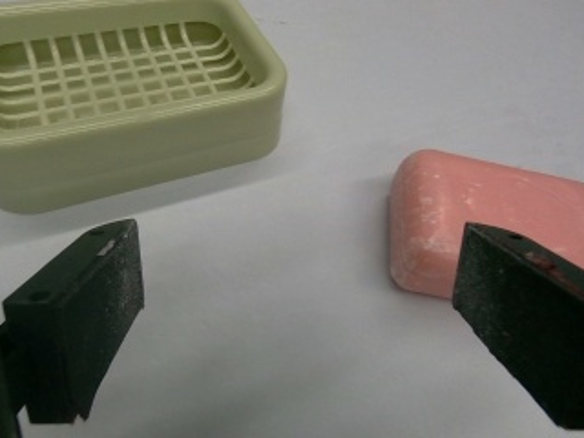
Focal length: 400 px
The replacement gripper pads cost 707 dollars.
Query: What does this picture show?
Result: Two black gripper fingers are over a white surface that holds a pale green dish with a grid inside and a pink bar that looks like soap.
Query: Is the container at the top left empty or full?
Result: Empty
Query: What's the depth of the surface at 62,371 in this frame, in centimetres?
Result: ~5.9 cm
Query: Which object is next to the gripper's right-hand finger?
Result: A pink, soap-like bar
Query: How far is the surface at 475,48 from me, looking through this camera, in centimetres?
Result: ~26.5 cm
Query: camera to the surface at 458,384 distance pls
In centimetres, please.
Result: ~13.4 cm
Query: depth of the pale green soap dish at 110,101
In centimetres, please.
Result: ~15.3 cm
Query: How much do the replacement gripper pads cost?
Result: They cost 707 dollars.
